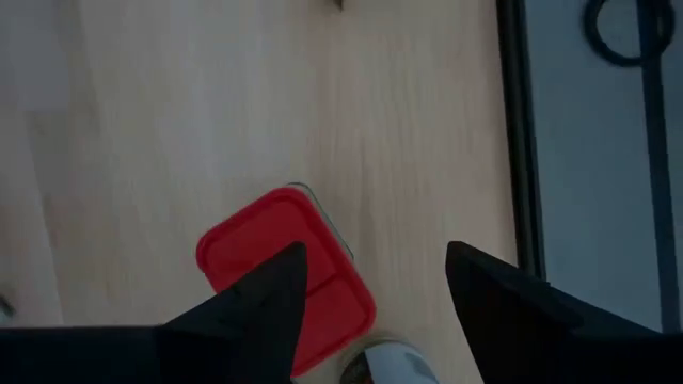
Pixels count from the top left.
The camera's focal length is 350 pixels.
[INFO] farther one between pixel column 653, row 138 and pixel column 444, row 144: pixel column 653, row 138
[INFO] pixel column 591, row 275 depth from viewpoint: 1.25 m
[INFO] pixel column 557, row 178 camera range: 1.21 m
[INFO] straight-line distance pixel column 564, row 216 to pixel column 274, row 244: 1.37 m
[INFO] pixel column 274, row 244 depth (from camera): 0.11 m
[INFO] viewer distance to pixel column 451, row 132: 0.36 m
